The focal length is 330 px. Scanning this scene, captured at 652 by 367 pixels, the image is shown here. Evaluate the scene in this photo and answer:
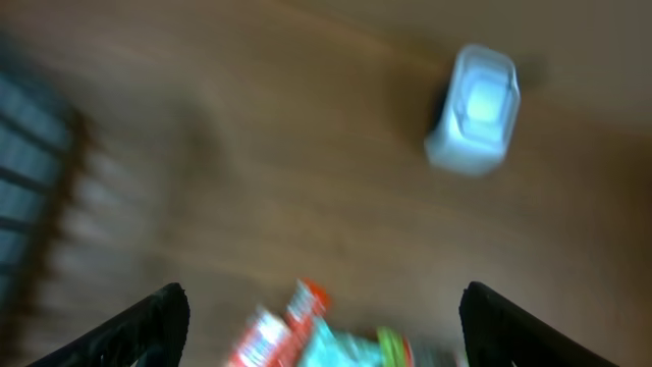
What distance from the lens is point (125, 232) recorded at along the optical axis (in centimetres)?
35.1

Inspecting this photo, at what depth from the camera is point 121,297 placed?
1.105 feet

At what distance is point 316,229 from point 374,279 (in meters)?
0.095

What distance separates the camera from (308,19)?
1.545 ft

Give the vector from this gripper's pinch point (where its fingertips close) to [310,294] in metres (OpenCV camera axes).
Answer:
(-0.018, 0.094, 0.288)

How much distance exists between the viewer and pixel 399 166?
17.80 inches

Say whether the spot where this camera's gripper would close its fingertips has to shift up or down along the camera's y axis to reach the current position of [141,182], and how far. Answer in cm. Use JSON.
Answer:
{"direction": "up", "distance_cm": 3.5}

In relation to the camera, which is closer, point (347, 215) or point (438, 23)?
point (347, 215)

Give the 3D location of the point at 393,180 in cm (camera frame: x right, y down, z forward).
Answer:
(9.0, -0.5, 44.5)

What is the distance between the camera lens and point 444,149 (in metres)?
0.429

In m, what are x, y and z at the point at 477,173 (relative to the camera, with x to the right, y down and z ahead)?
(0.220, -0.015, 0.481)

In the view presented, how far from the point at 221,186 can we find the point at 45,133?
18.6cm

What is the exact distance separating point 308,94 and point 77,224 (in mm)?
304

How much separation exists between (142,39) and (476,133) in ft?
1.419

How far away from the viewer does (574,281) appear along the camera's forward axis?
48.0 centimetres

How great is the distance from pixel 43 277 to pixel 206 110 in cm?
24.0

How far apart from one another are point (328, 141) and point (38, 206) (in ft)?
1.052

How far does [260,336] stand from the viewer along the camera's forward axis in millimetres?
313

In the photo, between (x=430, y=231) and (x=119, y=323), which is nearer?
(x=119, y=323)

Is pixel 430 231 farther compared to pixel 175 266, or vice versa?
pixel 430 231

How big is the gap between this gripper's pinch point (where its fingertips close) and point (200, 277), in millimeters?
305

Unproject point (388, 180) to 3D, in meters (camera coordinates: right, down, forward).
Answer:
(0.083, -0.004, 0.443)

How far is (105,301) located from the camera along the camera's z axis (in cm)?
33.2

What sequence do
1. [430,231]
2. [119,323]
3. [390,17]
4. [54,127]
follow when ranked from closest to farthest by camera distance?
[119,323], [54,127], [430,231], [390,17]

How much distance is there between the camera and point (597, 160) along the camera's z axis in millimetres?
549

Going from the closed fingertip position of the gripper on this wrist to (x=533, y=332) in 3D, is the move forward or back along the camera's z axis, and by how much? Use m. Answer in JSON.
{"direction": "back", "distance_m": 0.030}

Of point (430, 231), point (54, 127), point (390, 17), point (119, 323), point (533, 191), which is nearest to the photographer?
point (119, 323)
